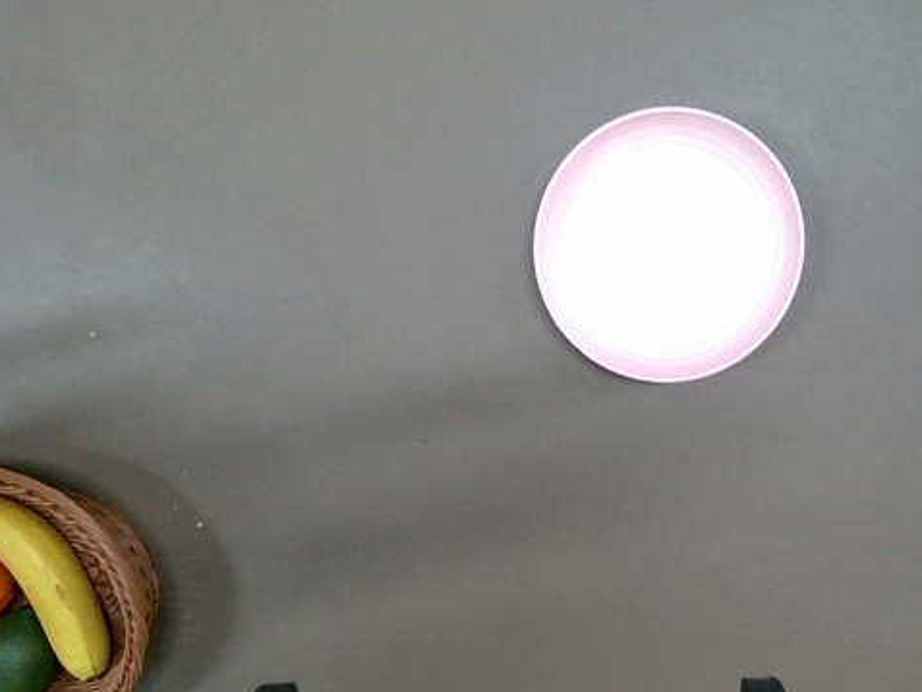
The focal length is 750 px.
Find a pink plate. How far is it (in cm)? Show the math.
Position in the image: (667, 244)
Opposite edges: (668, 107), (668, 381)
Apparent span = 381 - 107 = 274 px
Real span ≈ 20.0 cm
Distance = focal length · real span / apparent span = 750 · 20.0 / 274 = 54.7 cm
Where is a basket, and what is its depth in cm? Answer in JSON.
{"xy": [116, 563], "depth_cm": 57.7}
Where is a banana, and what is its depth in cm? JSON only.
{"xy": [0, 524], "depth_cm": 59.6}
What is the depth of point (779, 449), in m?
0.600
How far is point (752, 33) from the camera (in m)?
0.536
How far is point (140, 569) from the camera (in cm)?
61.1
